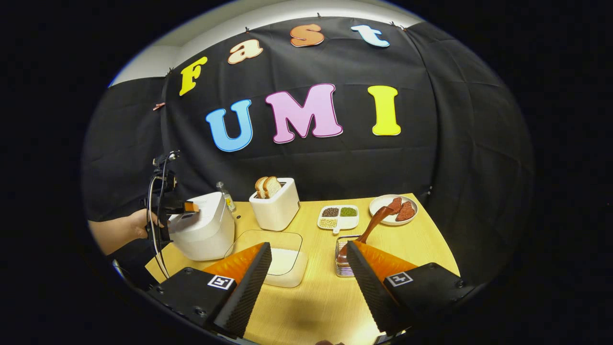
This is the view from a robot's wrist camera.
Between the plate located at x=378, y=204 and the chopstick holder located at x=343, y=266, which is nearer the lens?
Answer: The chopstick holder is nearer.
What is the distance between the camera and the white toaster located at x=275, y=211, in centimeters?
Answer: Roughly 53.8 centimeters from the viewpoint.
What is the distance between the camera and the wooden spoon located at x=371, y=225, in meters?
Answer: The depth is 0.319 meters.
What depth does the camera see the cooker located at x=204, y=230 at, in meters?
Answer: 0.361 meters from the camera.
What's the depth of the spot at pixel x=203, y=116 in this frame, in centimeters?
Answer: The spot at pixel x=203, y=116 sits about 72.5 centimeters away.
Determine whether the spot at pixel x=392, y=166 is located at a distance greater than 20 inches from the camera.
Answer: Yes.
